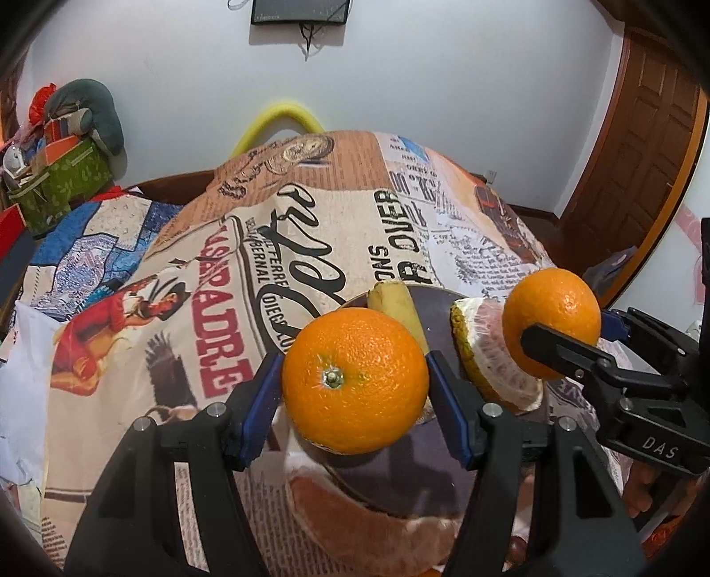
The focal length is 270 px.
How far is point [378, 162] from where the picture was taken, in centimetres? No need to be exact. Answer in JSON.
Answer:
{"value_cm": 44}
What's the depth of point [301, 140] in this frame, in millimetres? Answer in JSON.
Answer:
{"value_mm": 472}
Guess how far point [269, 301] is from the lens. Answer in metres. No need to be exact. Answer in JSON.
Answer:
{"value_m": 0.23}
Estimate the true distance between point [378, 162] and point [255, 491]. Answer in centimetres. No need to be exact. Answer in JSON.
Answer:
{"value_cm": 47}
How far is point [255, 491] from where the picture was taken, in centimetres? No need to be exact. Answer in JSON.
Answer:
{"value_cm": 12}
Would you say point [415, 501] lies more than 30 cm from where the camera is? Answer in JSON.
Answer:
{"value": false}
